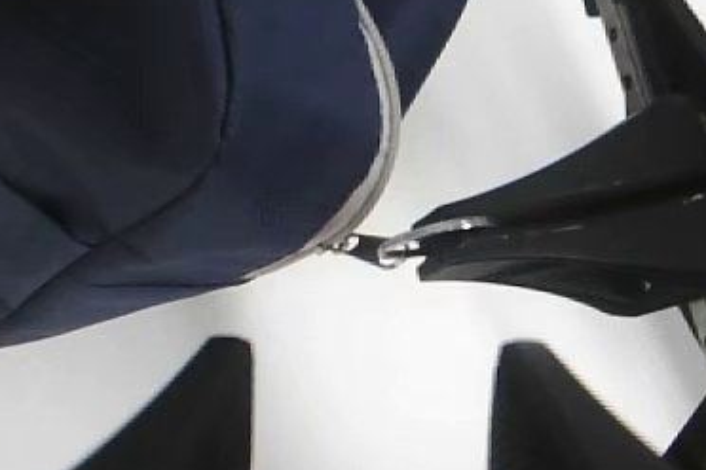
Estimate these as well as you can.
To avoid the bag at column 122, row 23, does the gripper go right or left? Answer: right
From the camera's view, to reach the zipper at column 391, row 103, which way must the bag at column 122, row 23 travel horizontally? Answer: right
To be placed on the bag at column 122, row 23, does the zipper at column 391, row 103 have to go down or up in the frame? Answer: up
